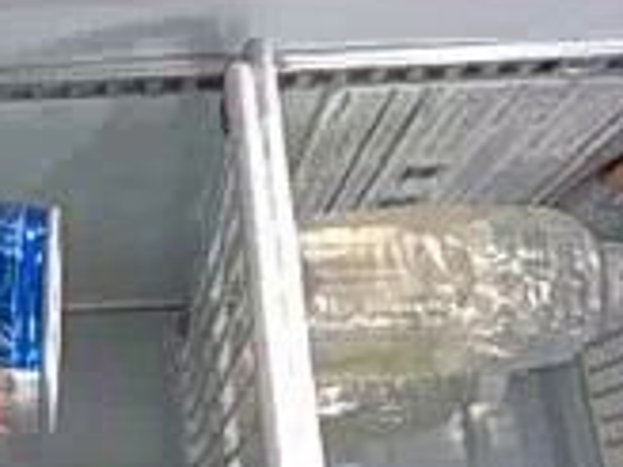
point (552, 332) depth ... 30.4 centimeters
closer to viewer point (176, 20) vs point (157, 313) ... Point (176, 20)
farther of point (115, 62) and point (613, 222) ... Point (613, 222)
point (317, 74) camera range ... 32.0 centimeters
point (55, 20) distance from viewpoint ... 26.8 centimeters
